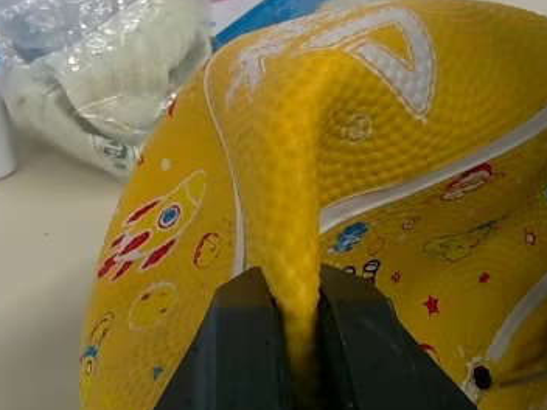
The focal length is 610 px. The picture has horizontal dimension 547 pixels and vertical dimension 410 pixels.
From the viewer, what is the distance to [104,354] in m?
0.135

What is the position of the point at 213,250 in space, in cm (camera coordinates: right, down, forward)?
(-1.2, 0.9, 12.1)

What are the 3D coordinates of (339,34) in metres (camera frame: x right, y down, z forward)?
(0.012, -0.030, 0.110)

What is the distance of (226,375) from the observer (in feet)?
0.216

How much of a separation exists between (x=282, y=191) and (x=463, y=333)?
0.111 m

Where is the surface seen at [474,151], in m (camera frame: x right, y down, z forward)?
(0.043, -0.011, 0.135)

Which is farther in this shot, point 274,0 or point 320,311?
point 274,0

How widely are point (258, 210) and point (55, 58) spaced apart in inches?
10.08

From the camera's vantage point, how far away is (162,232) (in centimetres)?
14.3

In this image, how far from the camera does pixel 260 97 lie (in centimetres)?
9.7

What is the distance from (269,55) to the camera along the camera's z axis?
109 millimetres

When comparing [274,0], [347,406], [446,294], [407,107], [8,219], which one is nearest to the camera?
[347,406]

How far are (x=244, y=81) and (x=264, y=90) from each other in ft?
0.038

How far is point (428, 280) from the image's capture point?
0.555 feet

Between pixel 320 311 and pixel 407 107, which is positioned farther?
pixel 407 107

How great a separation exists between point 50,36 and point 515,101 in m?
0.245

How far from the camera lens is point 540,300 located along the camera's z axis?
7.12 inches

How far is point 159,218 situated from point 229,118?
0.154 feet

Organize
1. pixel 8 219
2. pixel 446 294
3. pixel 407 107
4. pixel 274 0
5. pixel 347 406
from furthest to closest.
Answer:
pixel 274 0
pixel 8 219
pixel 446 294
pixel 407 107
pixel 347 406

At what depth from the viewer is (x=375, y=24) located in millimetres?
116

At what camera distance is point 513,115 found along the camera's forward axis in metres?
0.138

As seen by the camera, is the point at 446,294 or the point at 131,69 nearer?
the point at 446,294

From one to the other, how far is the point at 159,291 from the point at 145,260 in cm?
1.3
